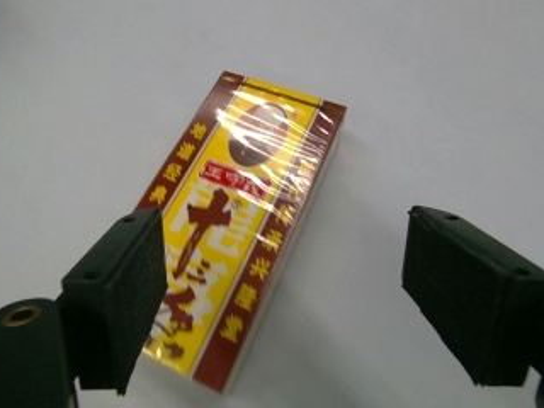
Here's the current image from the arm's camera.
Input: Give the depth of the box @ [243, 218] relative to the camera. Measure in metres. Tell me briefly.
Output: Looking through the camera, the box @ [243, 218] is about 0.14 meters away.
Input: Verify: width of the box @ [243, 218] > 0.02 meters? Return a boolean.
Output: True
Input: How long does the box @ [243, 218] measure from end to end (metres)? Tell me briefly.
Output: In real life, the box @ [243, 218] is about 0.12 meters long.
